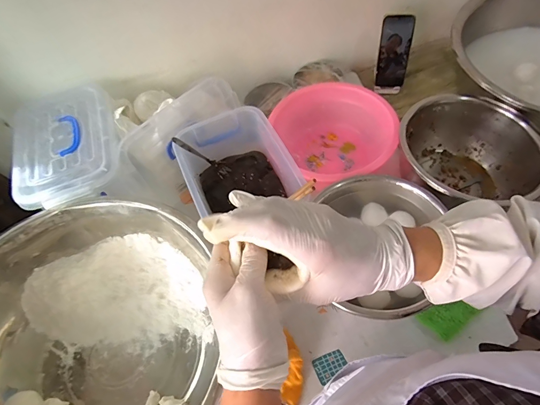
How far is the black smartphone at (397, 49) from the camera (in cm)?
80.5
